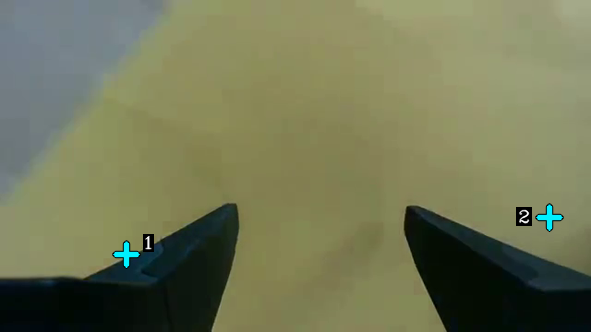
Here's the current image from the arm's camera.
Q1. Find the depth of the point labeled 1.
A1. About 11.9 cm

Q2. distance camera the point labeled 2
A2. About 11.5 cm

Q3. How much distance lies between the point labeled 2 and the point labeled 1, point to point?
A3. About 16.7 cm

